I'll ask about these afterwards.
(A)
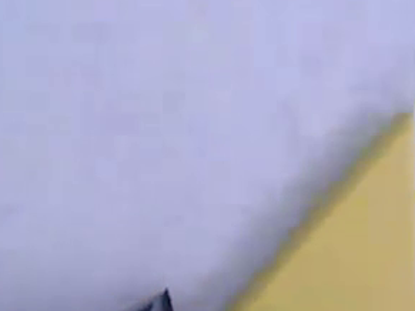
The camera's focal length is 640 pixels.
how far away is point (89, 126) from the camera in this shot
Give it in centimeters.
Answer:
11.7
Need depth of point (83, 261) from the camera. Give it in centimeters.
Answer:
12.2
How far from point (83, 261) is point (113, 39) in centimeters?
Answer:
4.2
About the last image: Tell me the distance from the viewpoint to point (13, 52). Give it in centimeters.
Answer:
11.5
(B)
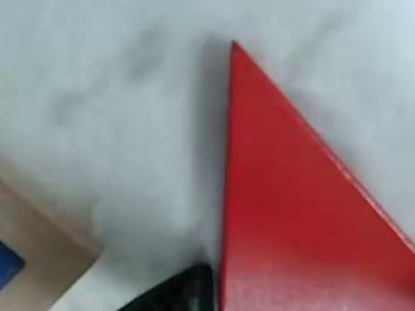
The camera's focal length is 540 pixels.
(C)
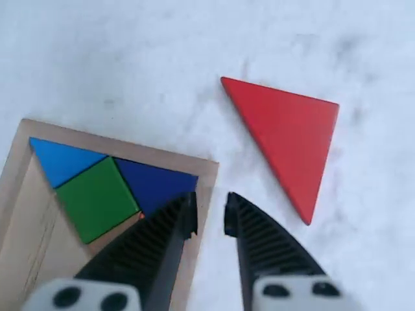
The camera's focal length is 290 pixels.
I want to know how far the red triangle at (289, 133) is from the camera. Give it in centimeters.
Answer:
16.8
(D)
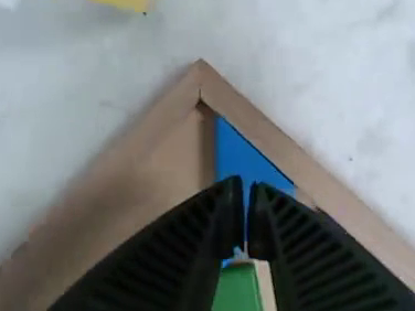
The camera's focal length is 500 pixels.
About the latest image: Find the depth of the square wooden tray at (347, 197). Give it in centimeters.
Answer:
15.3
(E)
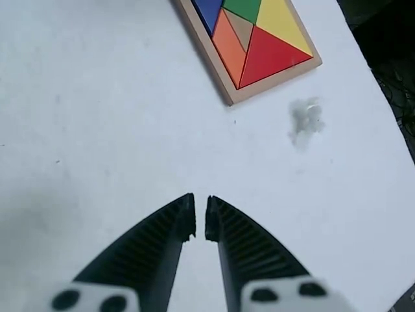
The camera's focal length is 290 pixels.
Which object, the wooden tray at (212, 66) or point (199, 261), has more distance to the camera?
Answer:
wooden tray at (212, 66)
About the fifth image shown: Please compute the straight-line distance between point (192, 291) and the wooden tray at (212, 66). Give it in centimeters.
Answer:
18.7
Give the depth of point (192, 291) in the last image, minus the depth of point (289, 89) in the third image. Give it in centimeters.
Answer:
3.9
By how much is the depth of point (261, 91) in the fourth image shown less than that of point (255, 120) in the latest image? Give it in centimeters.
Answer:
11.3
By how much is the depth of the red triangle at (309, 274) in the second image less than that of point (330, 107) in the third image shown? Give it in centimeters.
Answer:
6.1
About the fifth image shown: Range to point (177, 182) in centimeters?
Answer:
23.3
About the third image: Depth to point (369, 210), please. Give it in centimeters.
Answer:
16.8
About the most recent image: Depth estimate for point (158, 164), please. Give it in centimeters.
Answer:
22.9
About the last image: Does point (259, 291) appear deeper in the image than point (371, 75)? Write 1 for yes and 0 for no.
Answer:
0
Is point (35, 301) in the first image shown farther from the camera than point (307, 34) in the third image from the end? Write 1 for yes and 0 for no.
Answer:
0
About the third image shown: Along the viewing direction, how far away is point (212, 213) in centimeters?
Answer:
17.1
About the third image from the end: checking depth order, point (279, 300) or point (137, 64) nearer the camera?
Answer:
point (279, 300)
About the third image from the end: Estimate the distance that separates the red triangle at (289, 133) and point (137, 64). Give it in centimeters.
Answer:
10.4
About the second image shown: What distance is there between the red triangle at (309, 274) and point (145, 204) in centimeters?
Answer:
3.7
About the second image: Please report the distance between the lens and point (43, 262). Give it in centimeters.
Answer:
10.7
